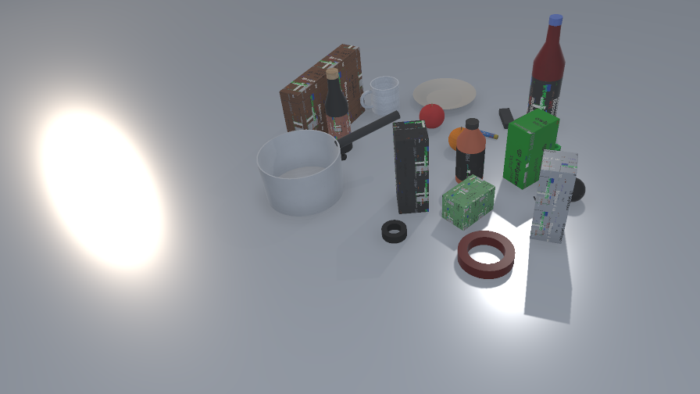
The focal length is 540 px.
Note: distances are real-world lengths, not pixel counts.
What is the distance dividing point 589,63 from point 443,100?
0.503 m

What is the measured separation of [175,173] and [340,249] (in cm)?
56.2

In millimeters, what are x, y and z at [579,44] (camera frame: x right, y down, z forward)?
(769, -512, 1804)

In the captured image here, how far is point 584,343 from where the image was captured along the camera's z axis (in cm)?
94.4

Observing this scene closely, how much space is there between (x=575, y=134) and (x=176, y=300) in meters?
1.071

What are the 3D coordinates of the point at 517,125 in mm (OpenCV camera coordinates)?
(373, -159, 1199)

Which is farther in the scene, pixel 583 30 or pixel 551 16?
pixel 583 30

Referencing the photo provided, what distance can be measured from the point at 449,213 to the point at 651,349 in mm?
459

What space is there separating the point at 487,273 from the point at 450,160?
1.319 feet

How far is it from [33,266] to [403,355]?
874 millimetres

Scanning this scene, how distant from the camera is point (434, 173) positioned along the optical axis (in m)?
1.348

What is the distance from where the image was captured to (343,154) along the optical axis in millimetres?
1434

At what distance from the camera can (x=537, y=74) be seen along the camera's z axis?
135.2 cm

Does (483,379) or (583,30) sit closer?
(483,379)

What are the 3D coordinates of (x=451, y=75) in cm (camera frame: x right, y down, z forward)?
(32.7, -38.9, 172.4)

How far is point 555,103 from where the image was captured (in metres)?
1.392

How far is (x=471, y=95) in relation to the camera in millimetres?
1586

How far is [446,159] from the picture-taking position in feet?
4.560

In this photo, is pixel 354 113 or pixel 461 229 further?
pixel 354 113

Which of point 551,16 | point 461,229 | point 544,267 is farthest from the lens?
point 551,16

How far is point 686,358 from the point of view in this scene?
0.904 meters

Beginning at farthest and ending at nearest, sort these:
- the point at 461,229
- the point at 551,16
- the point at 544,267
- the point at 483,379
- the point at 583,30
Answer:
the point at 583,30
the point at 551,16
the point at 461,229
the point at 544,267
the point at 483,379

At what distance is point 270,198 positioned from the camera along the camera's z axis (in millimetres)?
1284
